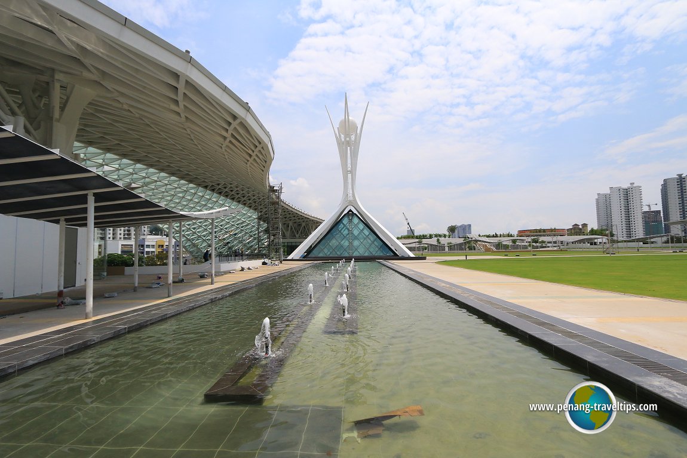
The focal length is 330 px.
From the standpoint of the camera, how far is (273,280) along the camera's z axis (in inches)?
728

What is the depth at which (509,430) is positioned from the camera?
323 centimetres

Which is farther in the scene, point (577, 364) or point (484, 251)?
point (484, 251)

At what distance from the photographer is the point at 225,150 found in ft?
66.5

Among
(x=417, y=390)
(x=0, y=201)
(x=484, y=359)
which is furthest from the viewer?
(x=0, y=201)

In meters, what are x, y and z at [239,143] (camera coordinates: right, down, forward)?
(-6.22, -5.13, 19.84)

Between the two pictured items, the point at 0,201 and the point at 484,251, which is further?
the point at 484,251

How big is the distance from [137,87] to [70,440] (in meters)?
12.6

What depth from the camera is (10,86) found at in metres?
13.4

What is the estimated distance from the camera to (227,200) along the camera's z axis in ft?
161

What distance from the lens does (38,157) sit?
20.8 feet

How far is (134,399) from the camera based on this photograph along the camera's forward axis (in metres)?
4.04

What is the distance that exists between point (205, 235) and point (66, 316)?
46.9 meters

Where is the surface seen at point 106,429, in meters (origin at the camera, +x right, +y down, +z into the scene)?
(-2.41, 2.03, 3.38)

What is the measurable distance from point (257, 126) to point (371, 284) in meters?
10.1

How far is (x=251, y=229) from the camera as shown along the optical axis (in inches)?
2437

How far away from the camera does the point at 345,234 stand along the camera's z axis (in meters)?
45.1

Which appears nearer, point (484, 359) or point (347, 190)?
point (484, 359)

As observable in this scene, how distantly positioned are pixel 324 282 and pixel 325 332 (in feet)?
33.7

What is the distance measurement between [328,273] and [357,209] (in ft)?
78.5

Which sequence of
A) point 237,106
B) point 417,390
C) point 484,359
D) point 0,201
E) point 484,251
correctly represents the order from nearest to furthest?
point 417,390
point 484,359
point 0,201
point 237,106
point 484,251

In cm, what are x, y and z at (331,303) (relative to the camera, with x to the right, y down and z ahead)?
(-38, 244, 1095)

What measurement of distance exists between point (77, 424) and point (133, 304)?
7627 mm
